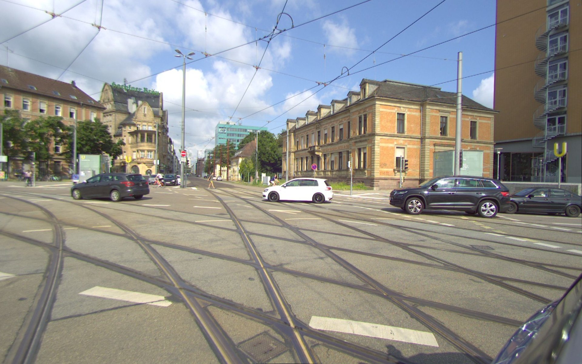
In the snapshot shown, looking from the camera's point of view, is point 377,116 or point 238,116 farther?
point 377,116

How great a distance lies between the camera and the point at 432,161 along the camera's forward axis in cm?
3770

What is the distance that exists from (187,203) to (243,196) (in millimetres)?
6255

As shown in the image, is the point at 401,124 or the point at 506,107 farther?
the point at 506,107

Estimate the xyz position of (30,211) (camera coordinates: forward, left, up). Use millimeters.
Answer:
(11184, 9543, -1171)

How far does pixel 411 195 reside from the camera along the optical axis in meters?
12.8

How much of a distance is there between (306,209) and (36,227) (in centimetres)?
927

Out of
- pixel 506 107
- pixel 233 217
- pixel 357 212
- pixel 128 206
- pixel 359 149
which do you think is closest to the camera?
pixel 233 217

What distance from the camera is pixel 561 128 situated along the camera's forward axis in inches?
1649

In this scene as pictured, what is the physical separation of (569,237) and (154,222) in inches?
449

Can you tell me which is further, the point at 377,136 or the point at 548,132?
the point at 548,132

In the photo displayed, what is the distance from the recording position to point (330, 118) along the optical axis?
48240 mm

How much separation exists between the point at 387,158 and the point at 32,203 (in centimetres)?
3288

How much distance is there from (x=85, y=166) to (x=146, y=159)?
30174mm

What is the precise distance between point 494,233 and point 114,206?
46.1 feet

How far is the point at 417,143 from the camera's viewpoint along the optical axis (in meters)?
37.8

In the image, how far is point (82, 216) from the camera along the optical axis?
9914mm

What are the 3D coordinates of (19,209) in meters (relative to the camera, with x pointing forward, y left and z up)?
(11.62, 10.34, -1.16)

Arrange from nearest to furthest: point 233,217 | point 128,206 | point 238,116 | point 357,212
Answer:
point 233,217 → point 357,212 → point 128,206 → point 238,116

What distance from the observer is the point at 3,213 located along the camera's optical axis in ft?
34.2

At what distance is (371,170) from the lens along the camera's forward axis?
36.5 meters

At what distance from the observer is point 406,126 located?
3723 centimetres

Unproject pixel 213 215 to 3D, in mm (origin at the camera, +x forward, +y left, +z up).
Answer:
(10697, 2615, -1268)
